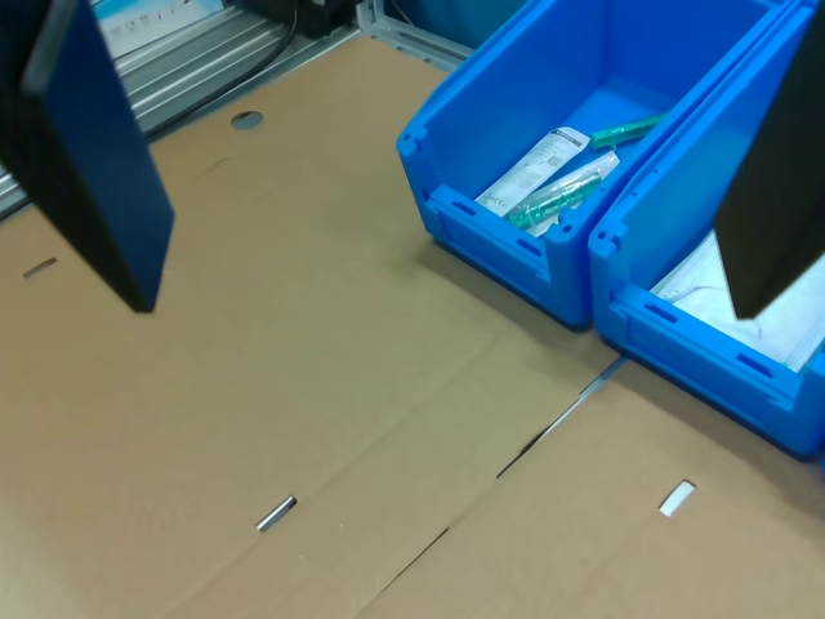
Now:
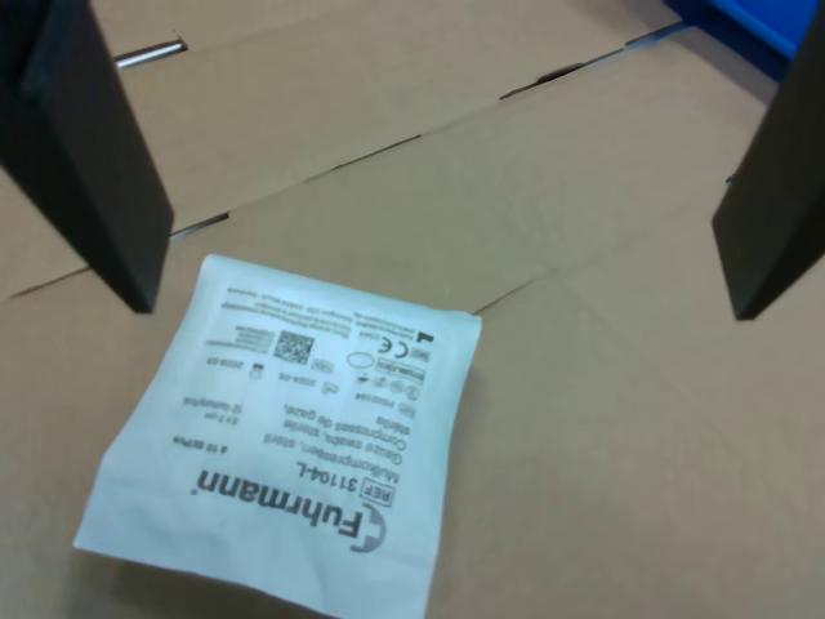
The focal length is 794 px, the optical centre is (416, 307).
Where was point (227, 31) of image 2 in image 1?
[317, 477]
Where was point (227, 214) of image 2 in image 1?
out of view
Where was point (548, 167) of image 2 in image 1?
[534, 531]
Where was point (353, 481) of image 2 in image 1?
out of view
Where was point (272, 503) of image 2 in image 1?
out of view
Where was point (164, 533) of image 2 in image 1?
out of view
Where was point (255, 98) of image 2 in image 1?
[342, 530]
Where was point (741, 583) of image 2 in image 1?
out of view
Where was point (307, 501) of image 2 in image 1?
out of view
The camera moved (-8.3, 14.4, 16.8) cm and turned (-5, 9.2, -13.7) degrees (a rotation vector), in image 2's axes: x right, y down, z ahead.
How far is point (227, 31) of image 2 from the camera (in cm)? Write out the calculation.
Same point in image 1: (317, 477)
Lens distortion: small
Without the rotation = (317, 477) rotated by (5, -9.2, 13.7) degrees = (156, 367)
Disparity in y = 367 - 31 = 336 px
Pixels from centre = 367 - 307 = 60 px
Depth = (focal length * move down - pixels from centre * move ahead) / disparity = (794 * 14.4 - 60 * 16.8) / 336 = (11433.6 - 1008) / 336 = 10425.6 / 336 = 31.0 cm
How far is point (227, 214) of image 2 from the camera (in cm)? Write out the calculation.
Same point in image 1: out of view, so can't triangulate
Depth by eye ≈ 25.6 cm
